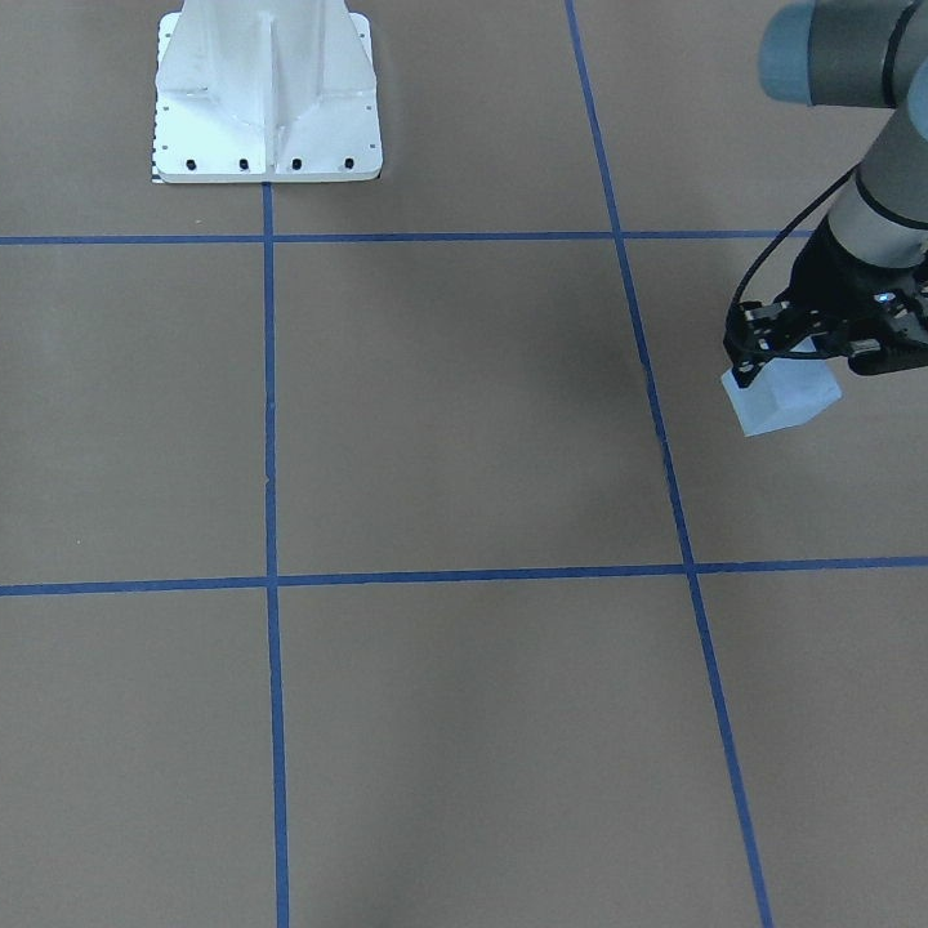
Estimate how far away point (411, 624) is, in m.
0.821
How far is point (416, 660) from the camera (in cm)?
80.8
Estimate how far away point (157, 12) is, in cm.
113.2
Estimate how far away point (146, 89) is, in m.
1.076
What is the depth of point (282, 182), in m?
1.024
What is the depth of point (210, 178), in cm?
101.8
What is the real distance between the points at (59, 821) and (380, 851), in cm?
26.9
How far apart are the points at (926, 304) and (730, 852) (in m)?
0.464
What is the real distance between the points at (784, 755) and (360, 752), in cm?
37.6
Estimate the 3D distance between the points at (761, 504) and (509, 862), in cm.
43.0
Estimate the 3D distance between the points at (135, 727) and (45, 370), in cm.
37.7
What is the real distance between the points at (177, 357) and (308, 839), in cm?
48.6
